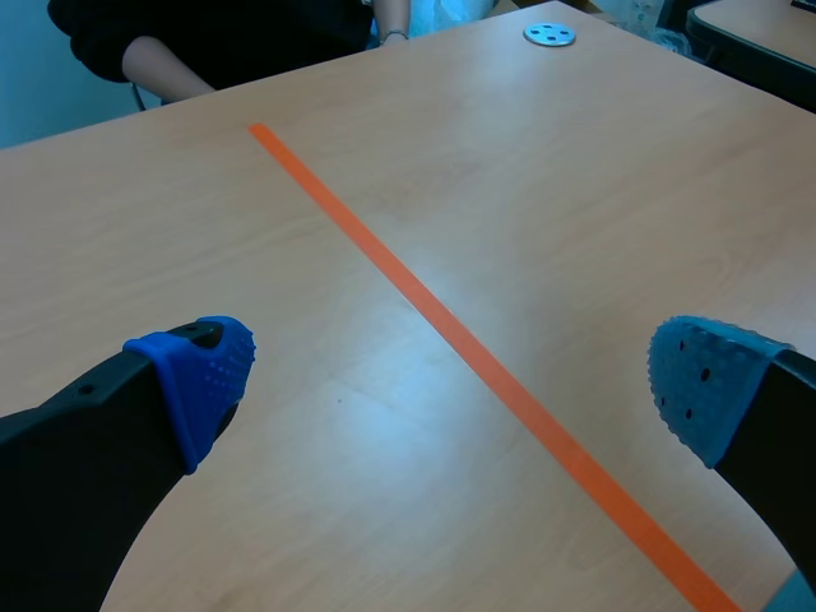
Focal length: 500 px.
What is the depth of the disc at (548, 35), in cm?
76.0
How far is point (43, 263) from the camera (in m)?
0.413
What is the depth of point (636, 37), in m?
0.744
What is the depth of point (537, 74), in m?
0.657
